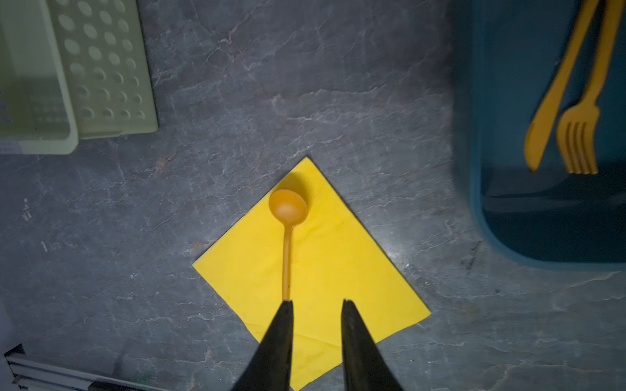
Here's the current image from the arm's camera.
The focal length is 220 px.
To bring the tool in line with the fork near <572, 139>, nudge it right.
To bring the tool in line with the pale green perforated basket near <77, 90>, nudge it left.
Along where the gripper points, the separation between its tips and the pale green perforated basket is 12cm.
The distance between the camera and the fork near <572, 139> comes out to 17cm.
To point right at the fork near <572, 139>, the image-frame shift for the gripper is up.
